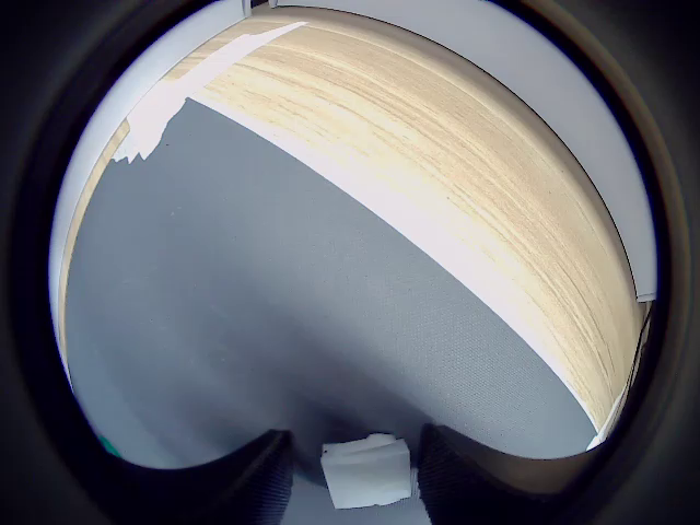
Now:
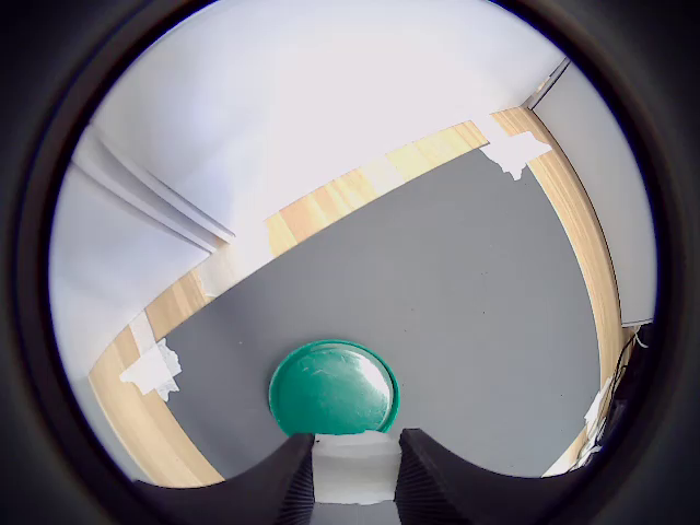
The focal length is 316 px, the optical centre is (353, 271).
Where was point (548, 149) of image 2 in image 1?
[292, 29]
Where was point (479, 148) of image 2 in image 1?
[114, 156]
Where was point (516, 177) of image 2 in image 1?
[153, 149]
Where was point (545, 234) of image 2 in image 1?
[210, 236]
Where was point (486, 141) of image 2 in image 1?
[128, 133]
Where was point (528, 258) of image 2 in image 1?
[165, 333]
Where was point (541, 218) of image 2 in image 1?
[201, 194]
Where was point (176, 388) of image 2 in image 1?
out of view
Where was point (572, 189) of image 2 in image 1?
[373, 54]
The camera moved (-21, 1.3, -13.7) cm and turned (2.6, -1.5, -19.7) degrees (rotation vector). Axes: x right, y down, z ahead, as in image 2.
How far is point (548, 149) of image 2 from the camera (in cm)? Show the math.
Same point in image 1: (292, 29)
Lens distortion: too large to triangulate
Estimated depth: about 24.2 cm
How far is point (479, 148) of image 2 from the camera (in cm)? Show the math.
Same point in image 1: (114, 156)
Lens distortion: too large to triangulate
Estimated depth: about 23.1 cm
